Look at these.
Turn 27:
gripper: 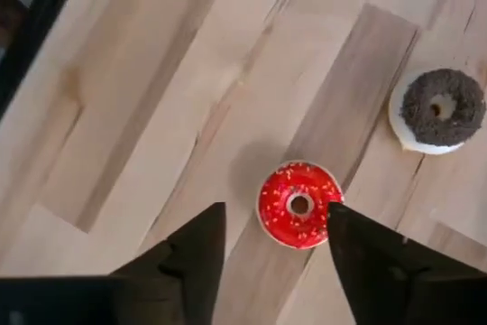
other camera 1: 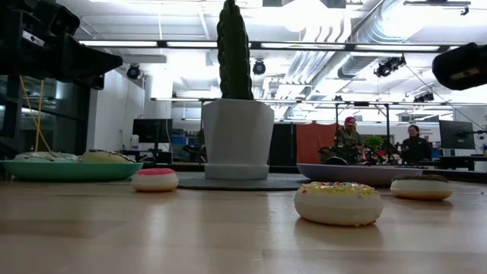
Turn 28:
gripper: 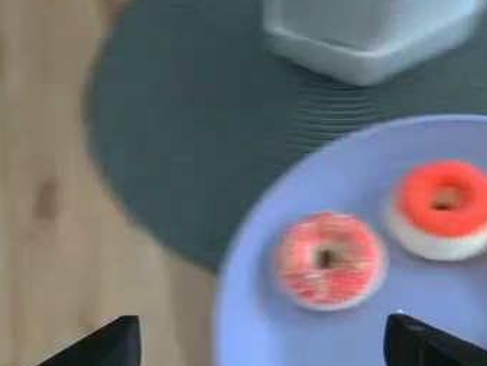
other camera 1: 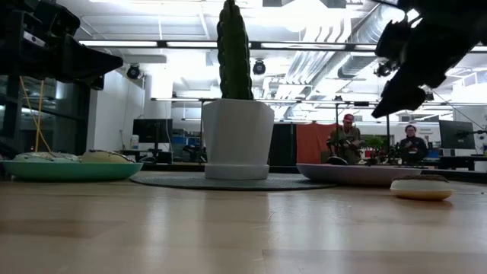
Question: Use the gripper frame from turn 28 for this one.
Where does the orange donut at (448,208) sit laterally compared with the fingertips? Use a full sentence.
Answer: The lateral offset of the orange donut at (448,208) from the gripper fingertips is 91 mm to the right.

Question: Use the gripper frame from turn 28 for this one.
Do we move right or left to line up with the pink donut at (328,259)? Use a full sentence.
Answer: Relative to the gripper, the pink donut at (328,259) is on the right.

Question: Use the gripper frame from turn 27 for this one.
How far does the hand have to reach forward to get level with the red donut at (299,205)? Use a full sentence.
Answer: The red donut at (299,205) lies ahead of the gripper tips, along the gripper axis, by 61 mm.

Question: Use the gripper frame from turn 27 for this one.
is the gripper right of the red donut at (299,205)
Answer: No

